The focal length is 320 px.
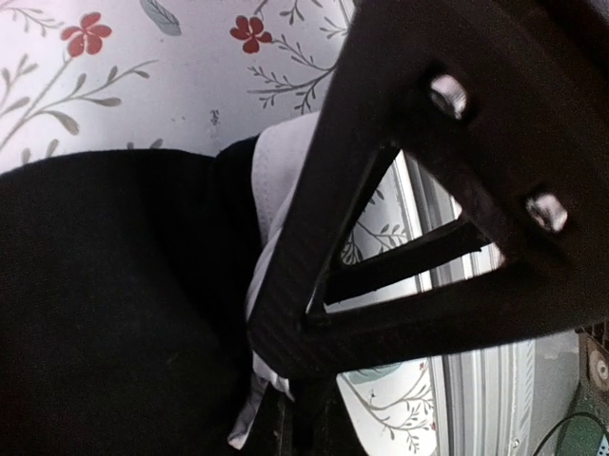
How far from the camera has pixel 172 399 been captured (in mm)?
87

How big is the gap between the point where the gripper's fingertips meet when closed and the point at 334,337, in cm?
4.7

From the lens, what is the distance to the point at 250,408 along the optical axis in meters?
0.101

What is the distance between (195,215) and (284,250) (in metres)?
0.051

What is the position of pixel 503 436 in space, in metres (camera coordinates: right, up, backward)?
(0.186, -0.197, -0.214)

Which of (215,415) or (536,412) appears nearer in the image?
(215,415)

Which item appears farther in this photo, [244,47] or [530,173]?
[244,47]

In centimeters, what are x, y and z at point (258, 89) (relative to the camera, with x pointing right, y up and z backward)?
(-1.6, 5.0, -11.3)

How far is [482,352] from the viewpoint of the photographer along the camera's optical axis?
187mm

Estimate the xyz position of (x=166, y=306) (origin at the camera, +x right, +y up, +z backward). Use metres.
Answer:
(-0.041, -0.025, -0.090)

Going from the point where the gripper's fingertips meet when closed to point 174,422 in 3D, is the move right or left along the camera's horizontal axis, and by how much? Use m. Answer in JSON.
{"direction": "left", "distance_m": 0.042}

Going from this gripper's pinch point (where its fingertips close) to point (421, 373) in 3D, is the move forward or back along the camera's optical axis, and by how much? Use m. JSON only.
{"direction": "forward", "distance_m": 0.055}

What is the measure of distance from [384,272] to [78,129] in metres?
0.107

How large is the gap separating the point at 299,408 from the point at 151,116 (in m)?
0.096

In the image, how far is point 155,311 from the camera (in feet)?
0.287

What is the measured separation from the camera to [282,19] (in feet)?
0.400

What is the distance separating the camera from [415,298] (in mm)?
54

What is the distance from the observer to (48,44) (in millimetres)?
71

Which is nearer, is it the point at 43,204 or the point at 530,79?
the point at 530,79

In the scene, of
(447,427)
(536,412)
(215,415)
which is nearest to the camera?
(215,415)

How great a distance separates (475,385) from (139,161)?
0.234 m

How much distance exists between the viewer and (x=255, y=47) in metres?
0.114

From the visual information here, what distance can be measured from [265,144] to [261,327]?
0.046m

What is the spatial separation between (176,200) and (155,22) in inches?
2.59

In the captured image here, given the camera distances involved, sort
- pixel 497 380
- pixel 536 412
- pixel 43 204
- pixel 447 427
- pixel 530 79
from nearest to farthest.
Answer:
pixel 530 79 → pixel 43 204 → pixel 447 427 → pixel 497 380 → pixel 536 412

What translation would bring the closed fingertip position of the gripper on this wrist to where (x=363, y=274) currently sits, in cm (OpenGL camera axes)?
(2.1, 3.5, -1.4)

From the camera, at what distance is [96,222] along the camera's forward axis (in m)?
0.082
